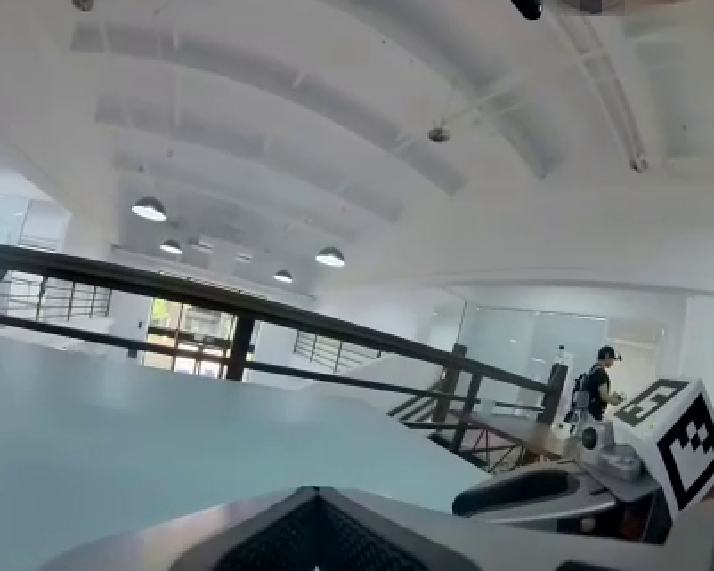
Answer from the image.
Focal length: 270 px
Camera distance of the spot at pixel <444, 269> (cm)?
Maybe 438.5 centimeters.
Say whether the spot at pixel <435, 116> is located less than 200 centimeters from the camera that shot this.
Nope.
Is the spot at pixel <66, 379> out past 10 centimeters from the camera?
Yep.
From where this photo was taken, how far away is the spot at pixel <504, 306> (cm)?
It's about 508.3 centimeters away.
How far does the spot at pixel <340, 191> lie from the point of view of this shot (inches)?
The spot at pixel <340, 191> sits about 190.0 inches away.
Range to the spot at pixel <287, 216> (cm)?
Maybe 561.4 centimeters.
